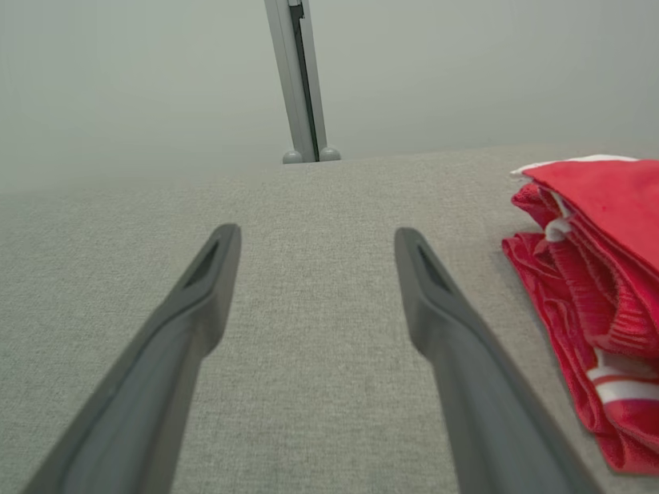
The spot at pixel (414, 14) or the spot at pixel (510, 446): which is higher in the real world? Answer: It's the spot at pixel (510, 446).
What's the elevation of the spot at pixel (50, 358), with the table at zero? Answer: It's 0.0 cm up.
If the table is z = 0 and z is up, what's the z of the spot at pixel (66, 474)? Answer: Its height is 14.0 cm.
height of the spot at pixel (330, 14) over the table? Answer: It's 9.8 cm up.
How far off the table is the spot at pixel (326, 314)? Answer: It's 0.0 cm up.
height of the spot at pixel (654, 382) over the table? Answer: Its height is 1.6 cm.
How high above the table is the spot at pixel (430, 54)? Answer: Its height is 2.3 cm.
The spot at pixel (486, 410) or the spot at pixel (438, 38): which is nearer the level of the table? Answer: The spot at pixel (438, 38) is lower.
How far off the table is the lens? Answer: The camera is at 19.3 cm.
